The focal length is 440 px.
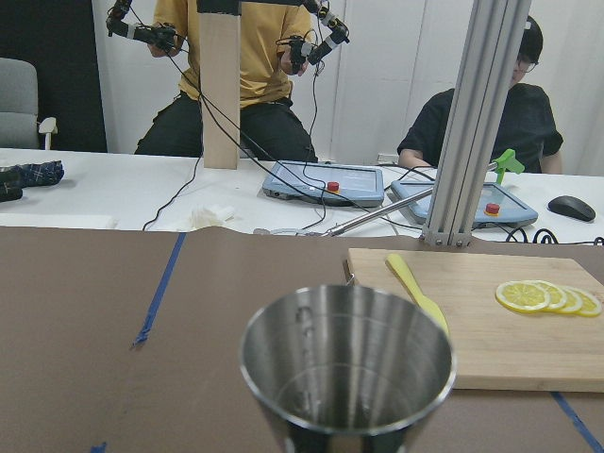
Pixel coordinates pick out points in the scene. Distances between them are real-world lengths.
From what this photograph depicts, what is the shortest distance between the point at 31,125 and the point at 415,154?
1768 mm

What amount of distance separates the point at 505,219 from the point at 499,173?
27.3 cm

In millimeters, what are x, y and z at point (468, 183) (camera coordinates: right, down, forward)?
(234, -64, 618)

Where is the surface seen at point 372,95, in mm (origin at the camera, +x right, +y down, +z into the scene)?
(391, -747, 2462)

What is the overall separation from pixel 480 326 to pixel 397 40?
220.6cm

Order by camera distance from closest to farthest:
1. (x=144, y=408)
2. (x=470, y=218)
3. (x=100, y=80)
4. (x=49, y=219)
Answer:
(x=144, y=408) → (x=470, y=218) → (x=49, y=219) → (x=100, y=80)

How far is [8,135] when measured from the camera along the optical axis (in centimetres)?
204.9

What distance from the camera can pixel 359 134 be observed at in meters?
2.552

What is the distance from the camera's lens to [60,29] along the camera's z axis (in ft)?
6.663

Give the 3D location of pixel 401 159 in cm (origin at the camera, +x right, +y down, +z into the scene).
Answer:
(36.4, -25.7, 161.4)

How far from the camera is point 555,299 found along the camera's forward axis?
51.0 centimetres

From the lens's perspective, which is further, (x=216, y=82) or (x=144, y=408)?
(x=216, y=82)

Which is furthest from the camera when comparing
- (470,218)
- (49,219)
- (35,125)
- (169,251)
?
(35,125)

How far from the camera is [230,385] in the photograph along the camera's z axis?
398mm

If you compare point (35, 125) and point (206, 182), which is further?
point (35, 125)

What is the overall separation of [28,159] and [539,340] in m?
1.257

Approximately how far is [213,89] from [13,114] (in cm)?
146.3

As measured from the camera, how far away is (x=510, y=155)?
116.9 centimetres

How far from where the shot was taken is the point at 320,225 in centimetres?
94.5

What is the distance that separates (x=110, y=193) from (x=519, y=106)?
53.41 inches

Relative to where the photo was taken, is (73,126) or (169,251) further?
(73,126)

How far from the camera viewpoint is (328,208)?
3.371 feet

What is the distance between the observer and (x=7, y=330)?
44.1 cm
